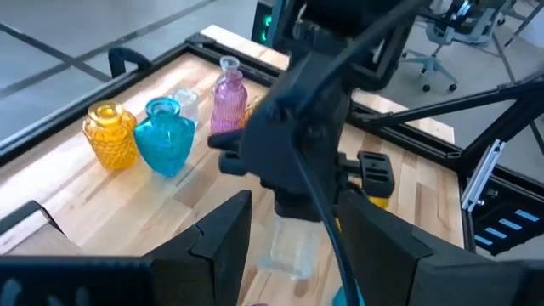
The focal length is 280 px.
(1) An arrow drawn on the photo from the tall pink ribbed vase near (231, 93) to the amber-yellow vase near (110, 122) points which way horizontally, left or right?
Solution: left
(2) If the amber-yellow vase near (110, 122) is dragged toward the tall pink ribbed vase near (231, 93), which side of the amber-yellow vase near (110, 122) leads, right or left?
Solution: right
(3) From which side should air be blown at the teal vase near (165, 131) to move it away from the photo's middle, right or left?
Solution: right
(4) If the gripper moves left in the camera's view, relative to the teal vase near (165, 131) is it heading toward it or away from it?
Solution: toward it
